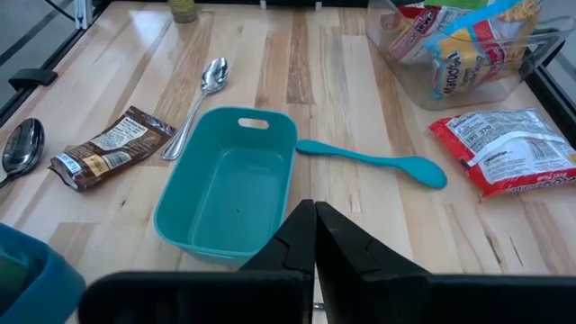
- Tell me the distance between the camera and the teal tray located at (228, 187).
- ~32 centimeters
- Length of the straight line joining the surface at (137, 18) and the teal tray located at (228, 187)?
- ~43 centimeters
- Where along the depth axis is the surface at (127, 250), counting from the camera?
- ~28 centimeters
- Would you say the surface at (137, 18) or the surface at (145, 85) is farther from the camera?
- the surface at (137, 18)
